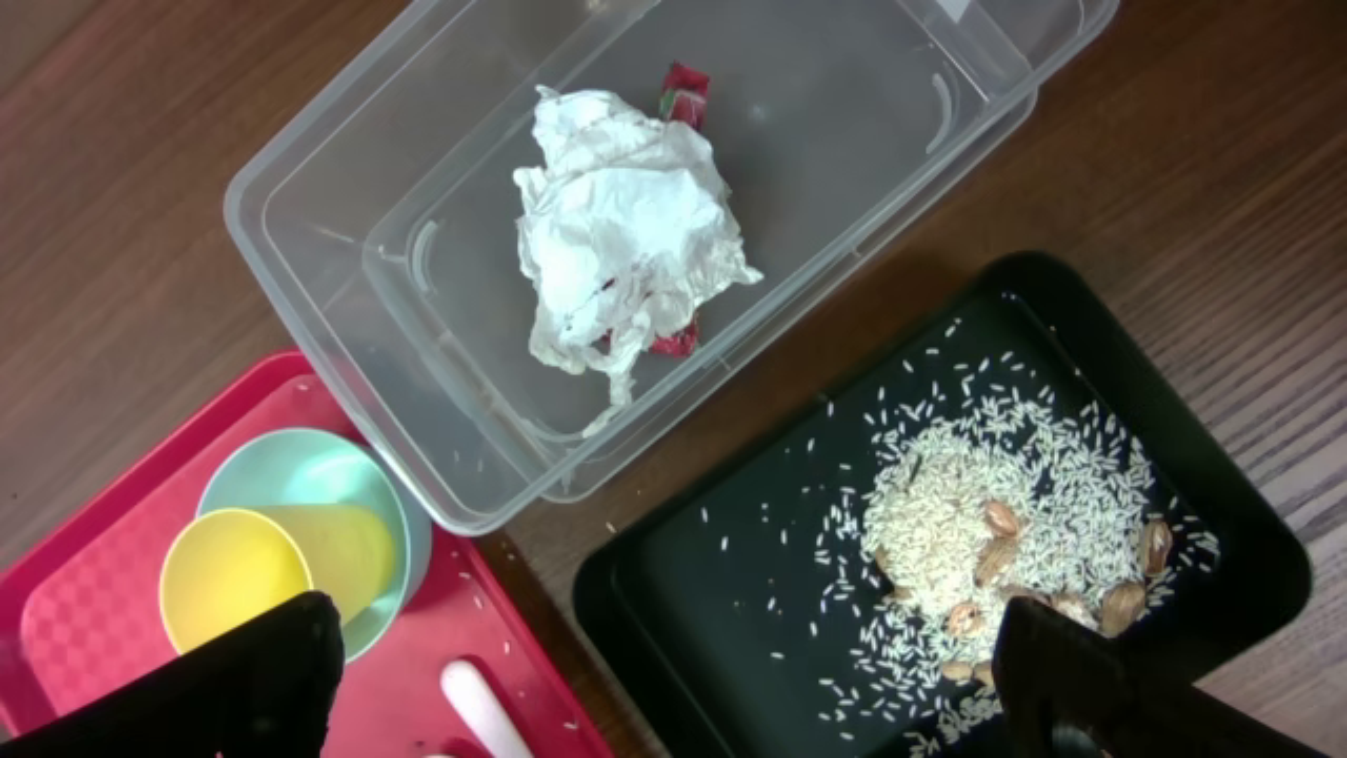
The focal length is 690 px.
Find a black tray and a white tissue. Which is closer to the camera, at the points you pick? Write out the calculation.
Black tray: at (685, 632), depth ≈ 34.9 cm
White tissue: at (628, 224), depth ≈ 31.2 cm
Depths: 31.2 < 34.9
Answer: white tissue
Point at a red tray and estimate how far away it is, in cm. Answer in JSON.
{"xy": [81, 632], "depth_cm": 40.2}
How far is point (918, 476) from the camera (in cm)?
33.2
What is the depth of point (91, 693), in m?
0.399
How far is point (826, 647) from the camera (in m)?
0.337
